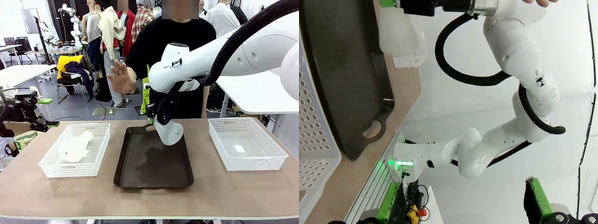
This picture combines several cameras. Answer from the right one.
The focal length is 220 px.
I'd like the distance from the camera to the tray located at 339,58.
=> Around 0.42 m.
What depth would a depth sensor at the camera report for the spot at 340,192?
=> Looks like 0.37 m.
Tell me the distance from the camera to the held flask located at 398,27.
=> Roughly 0.42 m.
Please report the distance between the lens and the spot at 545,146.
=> The depth is 1.78 m.
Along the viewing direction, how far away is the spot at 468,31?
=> Estimated at 1.42 m.
